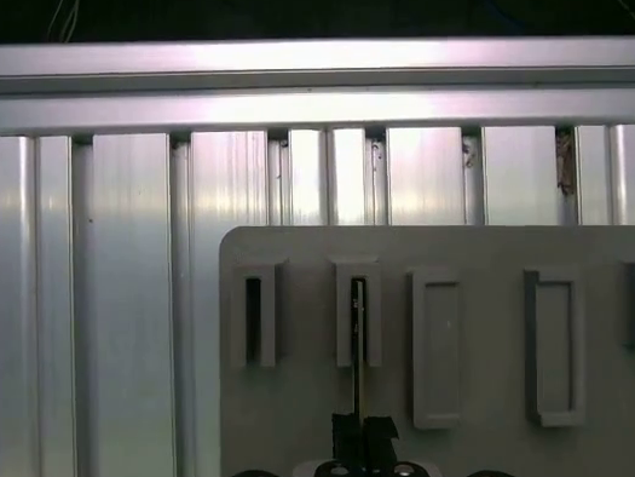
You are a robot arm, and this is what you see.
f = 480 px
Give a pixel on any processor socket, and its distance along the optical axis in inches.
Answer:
processor socket not visible
How far is the point at (518, 53) to the point at (13, 331)? Give it in inches. Leave out the unit.
Answer:
9.3
Find a plate and give the pixel.
Answer:
(489, 328)
How far apart are the point at (302, 365) and the point at (117, 346) in real space, point to point? Give it in inches. Leave out the unit.
Answer:
3.0
